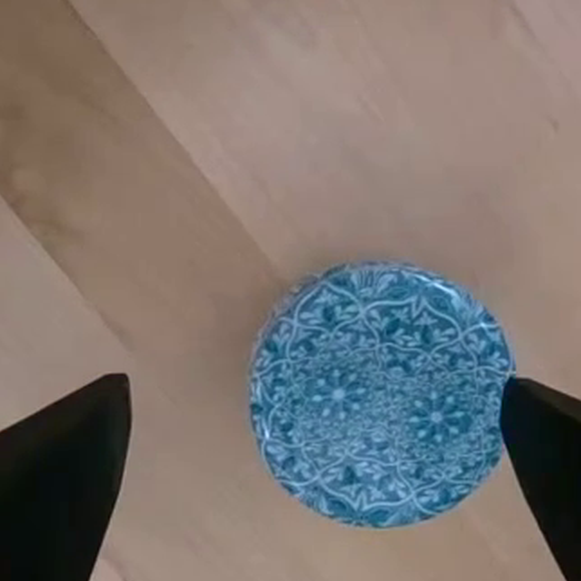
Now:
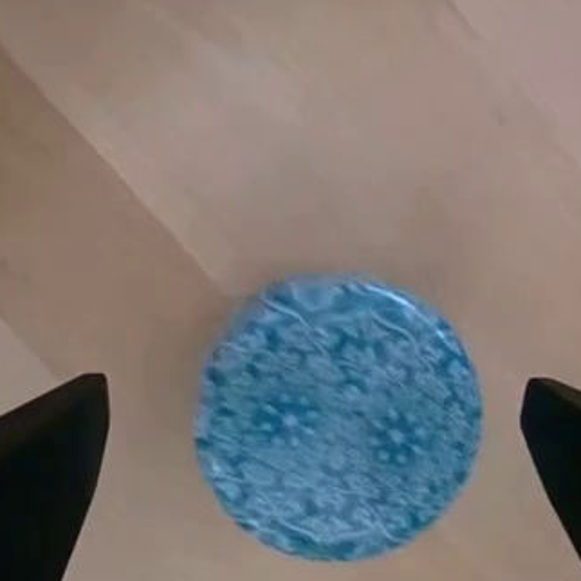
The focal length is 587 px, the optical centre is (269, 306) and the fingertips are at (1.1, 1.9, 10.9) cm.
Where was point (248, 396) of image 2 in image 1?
[302, 368]
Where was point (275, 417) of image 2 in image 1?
[325, 390]
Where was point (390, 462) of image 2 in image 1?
[428, 440]
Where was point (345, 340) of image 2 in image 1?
[396, 324]
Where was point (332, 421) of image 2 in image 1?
[377, 398]
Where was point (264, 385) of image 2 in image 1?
[317, 359]
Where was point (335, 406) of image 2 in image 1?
[381, 385]
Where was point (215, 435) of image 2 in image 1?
[269, 402]
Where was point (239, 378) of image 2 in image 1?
[295, 351]
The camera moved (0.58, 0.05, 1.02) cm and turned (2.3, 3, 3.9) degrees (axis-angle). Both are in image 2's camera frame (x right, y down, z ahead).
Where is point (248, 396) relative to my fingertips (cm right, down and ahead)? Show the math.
Match in image 1: (302, 368)
Lens distortion: small
Without the rotation = (302, 368) rotated by (-2.3, -3, -3.9) degrees = (276, 390)
Shift in x = 276 - 248 = 28 px
Pixels from centre = 276 - 269 = 7 px
Depth = (focal length * move right - pixels from centre * move ahead) / shift = (587 * 0.58 - 7 * 1.02) / 28 = (340.46 - 7.14) / 28 = 333.32 / 28 = 11.9 cm
Right of the camera = (x - centre x) * depth / focal length = (248 - 269) * 11.9 / 587 = -0.4 cm
Down from the camera = (y - centre y) * depth / focal length = (396 - 306) * 11.9 / 587 = 1.8 cm
Offset = (right, down, depth) - fingertips = (-0.4, 1.8, 11.9) - (1.1, 1.9, 10.9) = (-1.5, -0.1, 1.0) cm
Between the fingers? maybe
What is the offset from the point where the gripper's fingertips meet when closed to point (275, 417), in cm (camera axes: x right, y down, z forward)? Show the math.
Match in image 1: (325, 390)
Lens distortion: small
Without the rotation = (325, 390) rotated by (-2.3, -3, -3.9) degrees = (301, 411)
Shift in x = 301 - 275 = 26 px
Pixels from centre = 301 - 269 = 32 px
Depth = (focal length * move right - pixels from centre * move ahead) / shift = (587 * 0.58 - 32 * 1.02) / 26 = (340.46 - 32.64) / 26 = 307.82 / 26 = 11.8 cm
Right of the camera = (x - centre x) * depth / focal length = (275 - 269) * 11.8 / 587 = 0.1 cm
Down from the camera = (y - centre y) * depth / focal length = (417 - 306) * 11.8 / 587 = 2.2 cm
Offset = (right, down, depth) - fingertips = (0.1, 2.2, 11.8) - (1.1, 1.9, 10.9) = (-1.0, 0.3, 0.9) cm
Between the fingers? maybe
